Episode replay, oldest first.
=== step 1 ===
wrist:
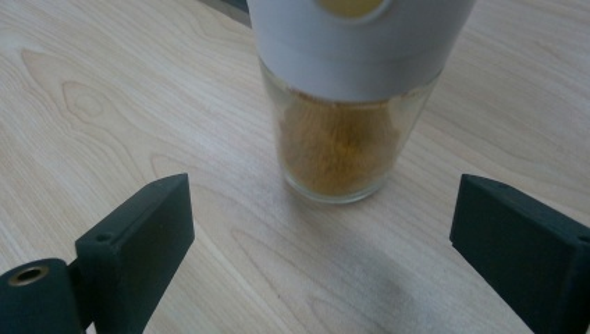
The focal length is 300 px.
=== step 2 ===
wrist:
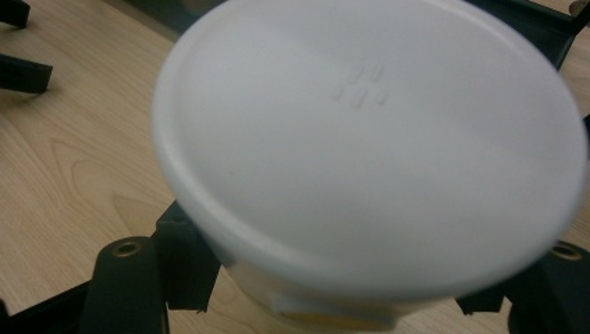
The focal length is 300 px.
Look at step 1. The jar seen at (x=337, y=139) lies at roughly 9.8 cm from the camera.
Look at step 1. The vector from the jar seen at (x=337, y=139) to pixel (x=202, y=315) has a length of 8.5 cm.
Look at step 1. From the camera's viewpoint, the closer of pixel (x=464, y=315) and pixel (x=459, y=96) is pixel (x=464, y=315).
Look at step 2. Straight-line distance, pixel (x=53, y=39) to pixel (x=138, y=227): 20.6 cm.
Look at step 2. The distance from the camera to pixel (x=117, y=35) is 26.3 cm.
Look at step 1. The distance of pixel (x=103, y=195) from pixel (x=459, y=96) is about 19.0 cm.
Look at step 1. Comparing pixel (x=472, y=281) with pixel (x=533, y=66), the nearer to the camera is pixel (x=472, y=281).
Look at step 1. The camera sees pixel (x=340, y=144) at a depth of 10.0 cm.
